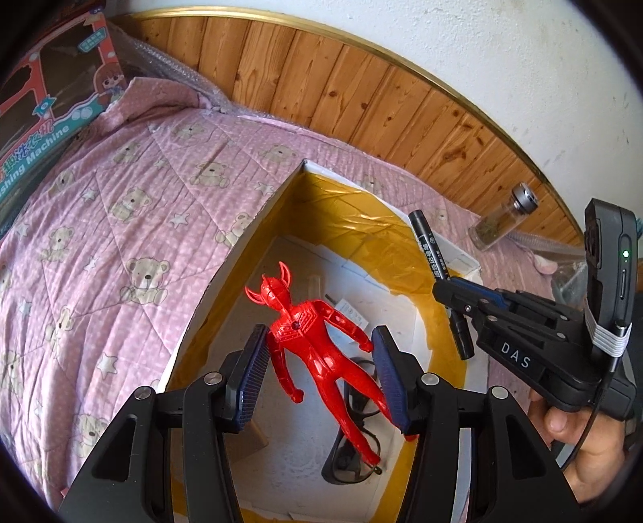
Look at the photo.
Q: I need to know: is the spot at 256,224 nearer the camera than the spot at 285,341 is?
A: No.
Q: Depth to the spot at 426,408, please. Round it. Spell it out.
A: Seven centimetres.
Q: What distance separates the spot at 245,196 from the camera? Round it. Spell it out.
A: Thirty-three centimetres.
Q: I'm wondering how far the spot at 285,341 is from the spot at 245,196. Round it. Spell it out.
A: Twenty-seven centimetres.
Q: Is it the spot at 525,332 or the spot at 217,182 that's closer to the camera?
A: The spot at 525,332.
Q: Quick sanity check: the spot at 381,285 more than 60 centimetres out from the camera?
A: No.
